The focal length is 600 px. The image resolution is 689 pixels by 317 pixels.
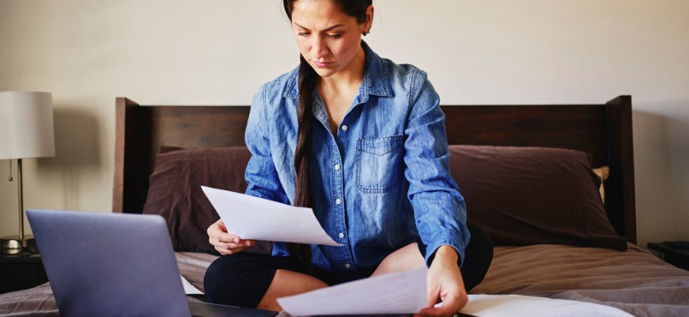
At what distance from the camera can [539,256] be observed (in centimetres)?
176

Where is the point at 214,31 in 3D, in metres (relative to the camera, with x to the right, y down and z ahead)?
(-0.54, -0.53, 2.48)

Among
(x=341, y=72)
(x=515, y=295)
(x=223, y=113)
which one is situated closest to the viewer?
(x=515, y=295)

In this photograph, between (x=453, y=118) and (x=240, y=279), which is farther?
(x=453, y=118)

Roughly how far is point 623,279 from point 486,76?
121cm

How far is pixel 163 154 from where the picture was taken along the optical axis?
2.21 metres

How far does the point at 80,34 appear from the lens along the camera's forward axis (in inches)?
98.6

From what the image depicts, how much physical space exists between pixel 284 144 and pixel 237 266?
288 millimetres

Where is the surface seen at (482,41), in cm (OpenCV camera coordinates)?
(57, -48, 246)

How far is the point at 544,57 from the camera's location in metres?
2.46

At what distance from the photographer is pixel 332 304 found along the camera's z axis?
0.75 m

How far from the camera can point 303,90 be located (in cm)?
128

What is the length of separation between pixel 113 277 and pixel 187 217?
113cm

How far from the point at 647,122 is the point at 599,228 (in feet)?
2.37

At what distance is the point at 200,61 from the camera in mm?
2486

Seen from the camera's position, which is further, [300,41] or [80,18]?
[80,18]

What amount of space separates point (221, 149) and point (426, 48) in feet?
3.10

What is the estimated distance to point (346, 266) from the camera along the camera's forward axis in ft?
4.18

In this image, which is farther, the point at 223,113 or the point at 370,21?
the point at 223,113

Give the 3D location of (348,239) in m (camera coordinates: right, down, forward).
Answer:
(0.01, 0.17, 1.26)

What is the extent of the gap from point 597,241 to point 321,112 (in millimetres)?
1148

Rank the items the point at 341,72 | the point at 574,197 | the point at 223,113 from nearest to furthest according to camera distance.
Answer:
the point at 341,72 → the point at 574,197 → the point at 223,113

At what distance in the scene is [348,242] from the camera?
1.26m
